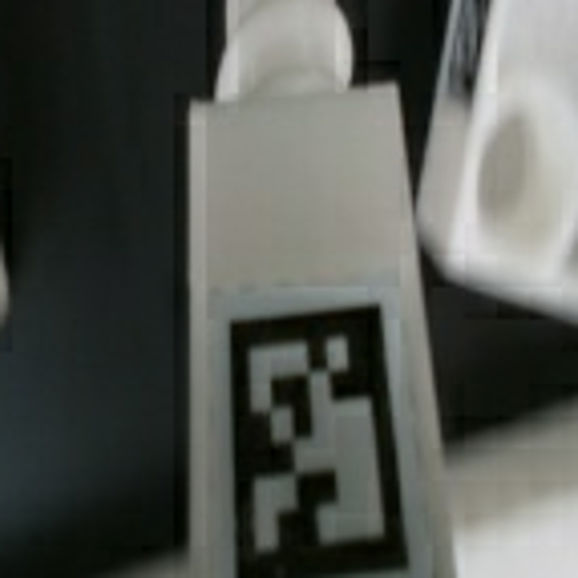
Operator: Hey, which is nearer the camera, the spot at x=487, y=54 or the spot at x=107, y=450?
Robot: spot at x=487, y=54
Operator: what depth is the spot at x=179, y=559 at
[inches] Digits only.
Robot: 8.1
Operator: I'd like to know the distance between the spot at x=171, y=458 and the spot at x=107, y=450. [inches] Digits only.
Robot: 0.8
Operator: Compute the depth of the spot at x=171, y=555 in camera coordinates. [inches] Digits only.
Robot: 8.2
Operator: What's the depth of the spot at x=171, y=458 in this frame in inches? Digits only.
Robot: 8.0
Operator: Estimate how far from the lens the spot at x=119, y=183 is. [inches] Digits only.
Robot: 7.3
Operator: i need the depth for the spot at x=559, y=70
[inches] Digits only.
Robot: 7.6
